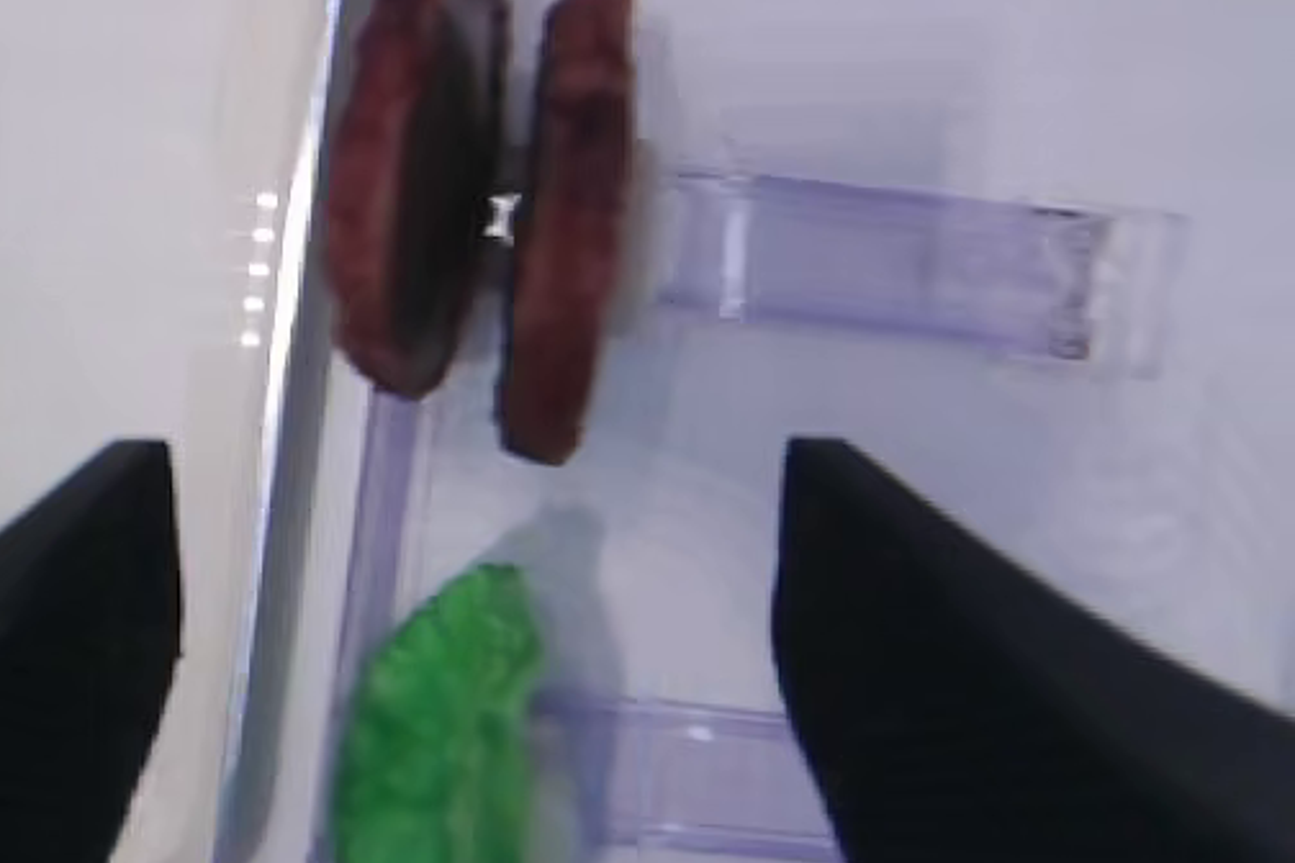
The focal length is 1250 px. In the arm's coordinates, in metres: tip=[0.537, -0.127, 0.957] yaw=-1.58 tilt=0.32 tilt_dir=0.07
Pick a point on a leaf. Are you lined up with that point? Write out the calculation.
Leaf: at (430, 823)
Going straight down, the gripper lands at: (486, 378)
Gap right in the image ≈ -0.012 m
Gap up in the image ≈ -0.103 m
Image right, in the arm's axes = (cos(yaw), sin(yaw)) = (cos(-1.58), sin(-1.58)) = (-0.009, -1.000)
Image up, in the arm's axes = (-sin(yaw), cos(yaw)) = (1.000, -0.009)
Move = gap right · image right + gap up · image up = -0.012 · (-0.009, -1.000) + (-0.103) · (1.000, -0.009) = (-0.103, 0.013) m
Target = tip + move = (0.537, -0.127) + (-0.103, 0.013) = (0.434, -0.114) m
Length of the move = √((-0.103)² + 0.013²) = 0.104 m
Lined up (within 0.02 m)? 0.104 ≥ 0.02, so no
